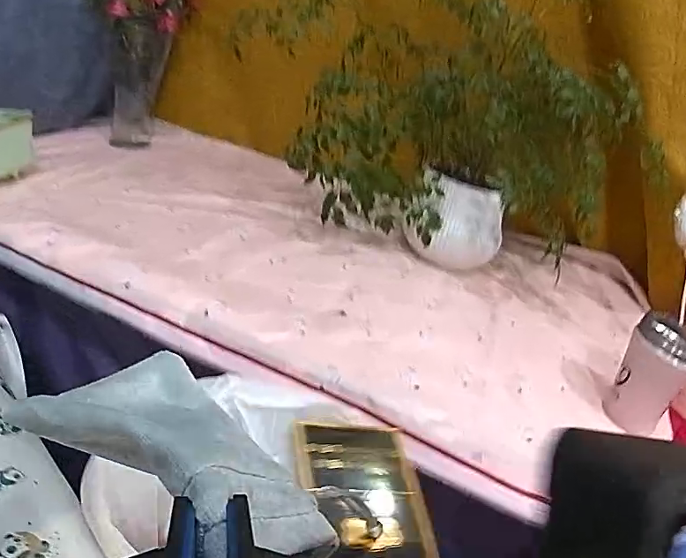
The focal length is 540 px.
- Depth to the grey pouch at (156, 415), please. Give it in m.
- 0.143 meters
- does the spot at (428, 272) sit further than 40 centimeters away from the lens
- yes
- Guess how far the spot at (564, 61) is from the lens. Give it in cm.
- 80.6 centimeters
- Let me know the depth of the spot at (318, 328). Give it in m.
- 0.564 meters
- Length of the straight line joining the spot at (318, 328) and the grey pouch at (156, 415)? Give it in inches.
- 16.6 inches
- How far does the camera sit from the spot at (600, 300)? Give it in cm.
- 89.2 centimeters
